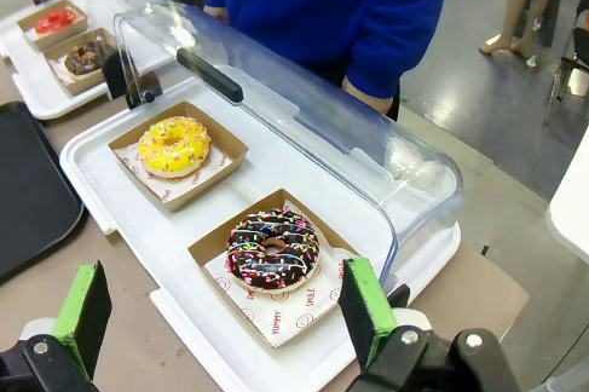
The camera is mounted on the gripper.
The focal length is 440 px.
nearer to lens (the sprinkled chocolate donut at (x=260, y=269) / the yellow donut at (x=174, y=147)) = the sprinkled chocolate donut
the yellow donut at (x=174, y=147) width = 9.1 centimetres
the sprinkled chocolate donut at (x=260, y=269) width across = 9.2 centimetres
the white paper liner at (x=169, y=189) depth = 53.3 centimetres
